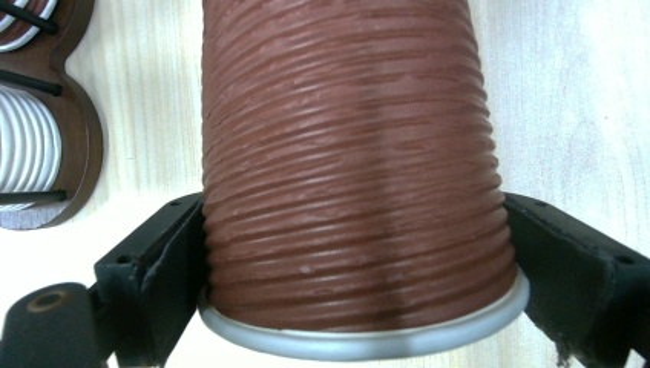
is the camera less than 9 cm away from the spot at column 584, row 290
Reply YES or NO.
YES
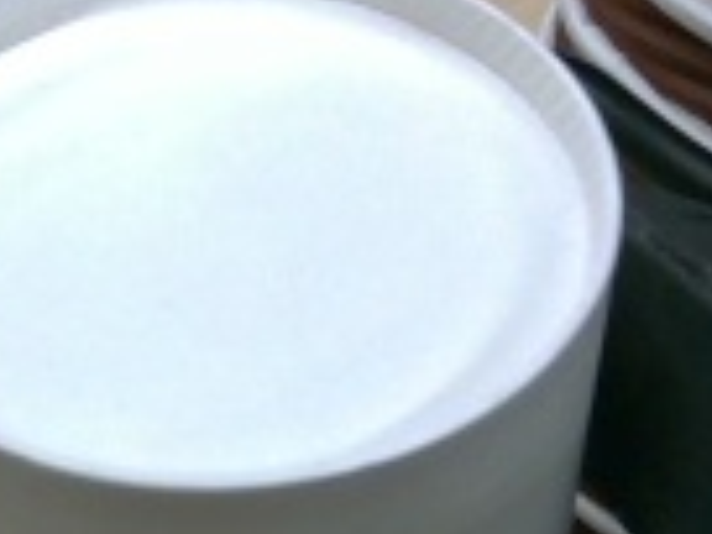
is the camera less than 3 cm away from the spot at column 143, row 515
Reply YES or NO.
NO
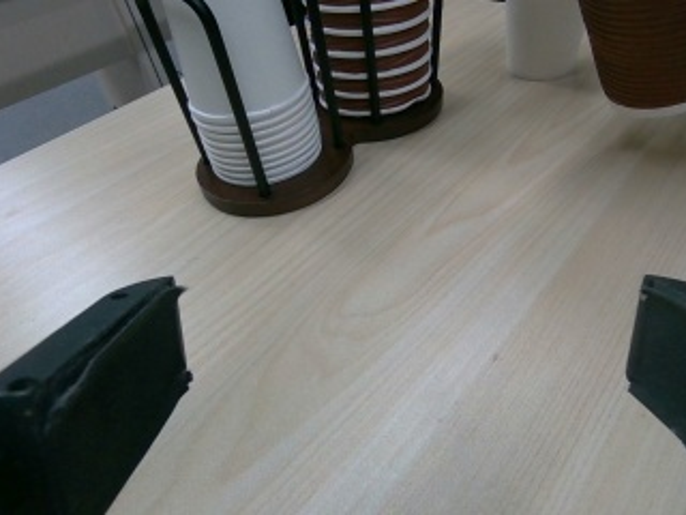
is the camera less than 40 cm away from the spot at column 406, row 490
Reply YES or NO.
YES
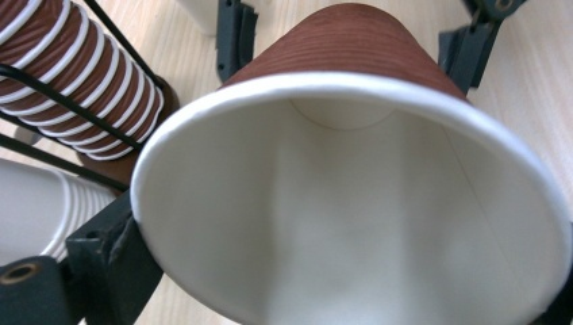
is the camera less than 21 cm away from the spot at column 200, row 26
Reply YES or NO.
NO
